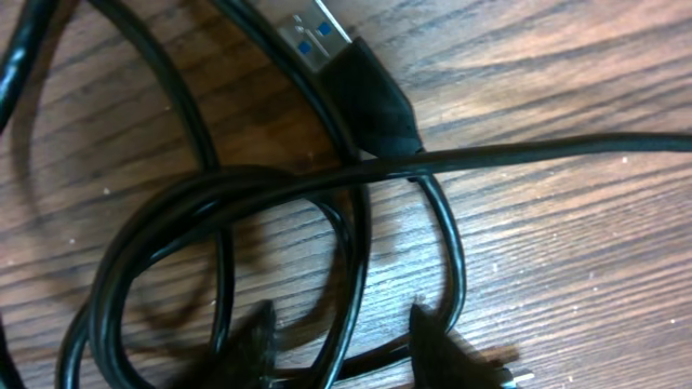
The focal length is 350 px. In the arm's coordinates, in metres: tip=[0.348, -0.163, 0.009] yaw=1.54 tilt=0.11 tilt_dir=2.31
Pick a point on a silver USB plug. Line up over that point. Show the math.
Silver USB plug: at (310, 30)
Where the gripper would land: (340, 289)
Gap right in the picture ≈ -0.006 m
Gap up in the picture ≈ 0.072 m
Picture right, in the arm's axes = (cos(yaw), sin(yaw)) = (cos(1.54), sin(1.54)) = (0.031, 1.000)
Picture up, in the arm's axes = (-sin(yaw), cos(yaw)) = (-1.000, 0.031)
Move = gap right × picture right + gap up × picture up = -0.006 × (0.031, 1.000) + 0.072 × (-1.000, 0.031) = (-0.072, -0.004) m
Goal = tip + move = (0.348, -0.163) + (-0.072, -0.004) = (0.276, -0.167) m
Length of the move = √((-0.072)² + (-0.004)²) = 0.072 m
Lined up to begin with (within 0.02 m)? 0.072 ≥ 0.02, so no
